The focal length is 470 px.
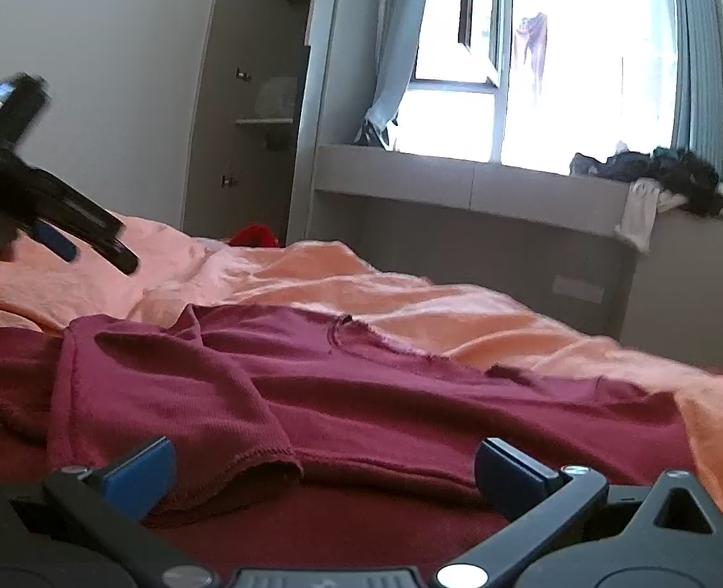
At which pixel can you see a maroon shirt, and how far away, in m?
(383, 390), 0.229 m

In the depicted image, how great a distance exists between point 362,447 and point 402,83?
234.3cm

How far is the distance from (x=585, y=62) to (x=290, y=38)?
1.73 meters

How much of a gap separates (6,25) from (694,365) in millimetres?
2765

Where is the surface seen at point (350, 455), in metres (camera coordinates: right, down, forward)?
(-0.004, 0.060, 0.168)

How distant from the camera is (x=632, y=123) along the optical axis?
2212mm

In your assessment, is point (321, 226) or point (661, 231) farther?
point (321, 226)

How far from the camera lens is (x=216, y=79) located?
2.06 meters

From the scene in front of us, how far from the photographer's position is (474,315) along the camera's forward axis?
1.843 ft

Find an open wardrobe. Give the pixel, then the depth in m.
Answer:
(269,116), 2.277 m

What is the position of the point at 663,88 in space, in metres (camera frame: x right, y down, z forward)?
(1.742, -1.206, 2.098)

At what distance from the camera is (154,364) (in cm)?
27.1

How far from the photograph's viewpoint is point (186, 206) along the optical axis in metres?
2.09

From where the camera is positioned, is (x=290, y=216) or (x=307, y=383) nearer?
(x=307, y=383)

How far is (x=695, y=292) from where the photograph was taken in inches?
55.76

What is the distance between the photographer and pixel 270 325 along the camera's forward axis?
0.46 meters

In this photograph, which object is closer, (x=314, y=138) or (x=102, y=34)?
(x=102, y=34)

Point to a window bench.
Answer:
[448,187]

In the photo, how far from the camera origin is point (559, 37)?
7.792 feet

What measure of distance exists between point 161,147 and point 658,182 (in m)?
2.02
